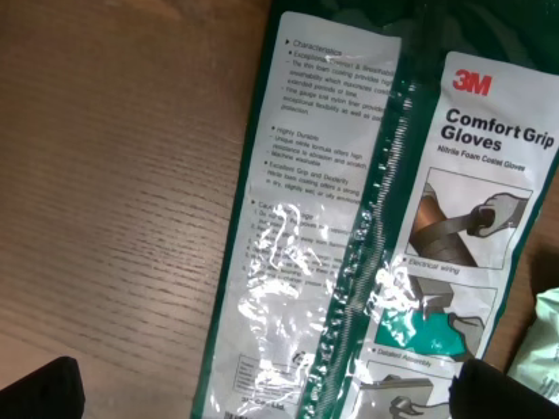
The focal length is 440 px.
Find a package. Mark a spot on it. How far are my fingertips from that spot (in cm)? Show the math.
Where the fingertips would meet: pixel (259, 383), depth ≈ 9.5 cm
Package: pixel (428, 77), depth ≈ 17.7 cm
Ahead = object depth - fingertip depth = 17.7 - 9.5 = 8.2 cm
Right of the fingertips ≈ 6.7 cm
Down from the fingertips ≈ -9.4 cm
Distance = √(ahead² + right² + down²) = √(8.2² + 6.7² + (-9.4)²) = 14.2 cm
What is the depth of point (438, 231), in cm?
19.1
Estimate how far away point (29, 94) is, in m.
0.20
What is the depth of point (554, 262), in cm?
21.1
